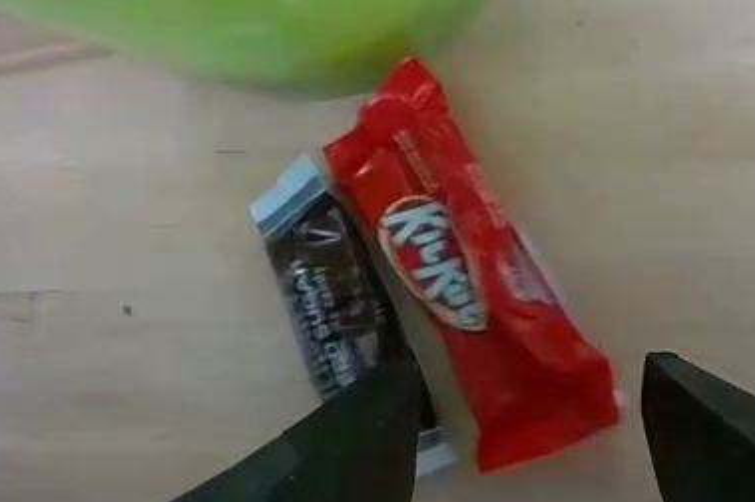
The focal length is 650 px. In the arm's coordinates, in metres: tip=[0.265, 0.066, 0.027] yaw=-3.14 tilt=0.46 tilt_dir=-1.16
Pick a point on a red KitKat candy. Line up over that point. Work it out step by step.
Red KitKat candy: at (467, 291)
Where the gripper would land: (545, 368)
Offset right in the image ~ -0.017 m
Offset up in the image ~ 0.016 m
Image right, in the arm's axes = (cos(yaw), sin(yaw)) = (cos(-3.14), sin(-3.14)) = (-1.000, -0.002)
Image up, in the arm's axes = (-sin(yaw), cos(yaw)) = (0.002, -1.000)
Move = offset right * image right + offset up * image up = -0.017 * (-1.000, -0.002) + 0.016 * (0.002, -1.000) = (0.017, -0.016) m
New position = tip + move = (0.265, 0.066) + (0.017, -0.016) = (0.282, 0.050) m
Distance to move = sqrt(0.017**2 + (-0.016)**2) = 0.023 m
Lined up already (within 0.02 m)? 0.023 >= 0.02, so no
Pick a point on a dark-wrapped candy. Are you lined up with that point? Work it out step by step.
Dark-wrapped candy: at (329, 301)
Where the gripper would land: (545, 368)
Offset right in the image ~ -0.052 m
Offset up in the image ~ 0.014 m
Image right, in the arm's axes = (cos(yaw), sin(yaw)) = (cos(-3.14), sin(-3.14)) = (-1.000, -0.002)
Image up, in the arm's axes = (-sin(yaw), cos(yaw)) = (0.002, -1.000)
Move = offset right * image right + offset up * image up = -0.052 * (-1.000, -0.002) + 0.014 * (0.002, -1.000) = (0.052, -0.014) m
New position = tip + move = (0.265, 0.066) + (0.052, -0.014) = (0.317, 0.052) m
Distance to move = sqrt(0.052**2 + (-0.014)**2) = 0.054 m
Lined up (within 0.02 m)? 0.054 >= 0.02, so no
